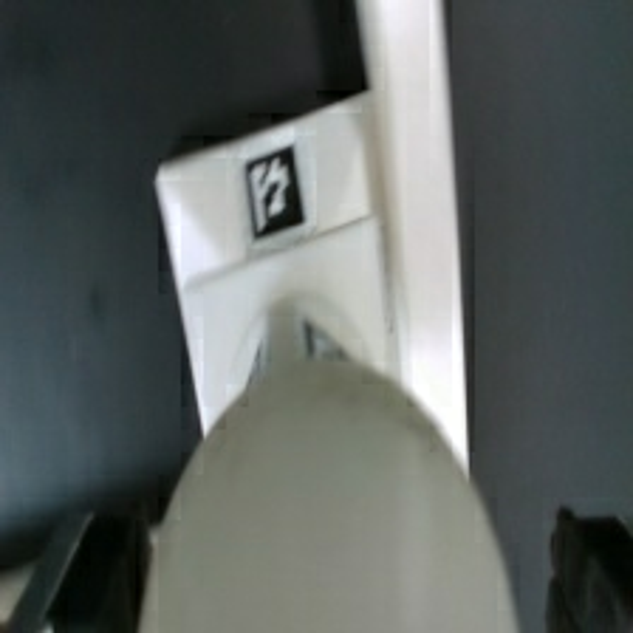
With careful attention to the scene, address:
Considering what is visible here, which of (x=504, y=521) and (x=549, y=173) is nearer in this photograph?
(x=549, y=173)

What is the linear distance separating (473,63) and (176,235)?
0.127 m

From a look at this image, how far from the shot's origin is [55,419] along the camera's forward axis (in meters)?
0.191

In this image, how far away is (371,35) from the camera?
0.173 metres

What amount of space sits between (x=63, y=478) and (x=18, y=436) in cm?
2.1

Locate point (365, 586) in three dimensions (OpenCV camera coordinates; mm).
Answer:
(7, 23, 66)

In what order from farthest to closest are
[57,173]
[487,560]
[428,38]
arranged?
[57,173]
[428,38]
[487,560]

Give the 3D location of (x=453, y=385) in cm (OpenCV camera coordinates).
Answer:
(5.2, 1.6, 17.6)

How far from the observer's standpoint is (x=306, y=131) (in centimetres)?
17.2

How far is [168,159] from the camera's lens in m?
0.179

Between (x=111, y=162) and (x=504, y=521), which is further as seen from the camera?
(x=504, y=521)

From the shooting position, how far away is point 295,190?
168 millimetres

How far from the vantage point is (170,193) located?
0.168 metres

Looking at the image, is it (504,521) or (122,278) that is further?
(504,521)

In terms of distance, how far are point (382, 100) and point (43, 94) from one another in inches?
5.03

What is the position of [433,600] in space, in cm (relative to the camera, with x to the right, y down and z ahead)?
(1.6, 2.4, 6.5)

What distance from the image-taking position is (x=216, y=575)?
0.066 metres

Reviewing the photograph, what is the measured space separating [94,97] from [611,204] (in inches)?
8.77

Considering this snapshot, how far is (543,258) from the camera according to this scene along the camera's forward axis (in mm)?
205

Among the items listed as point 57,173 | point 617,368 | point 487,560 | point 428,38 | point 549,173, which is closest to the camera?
point 487,560

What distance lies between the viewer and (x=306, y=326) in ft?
0.402

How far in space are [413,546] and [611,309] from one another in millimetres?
193

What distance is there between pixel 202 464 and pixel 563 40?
18.7cm
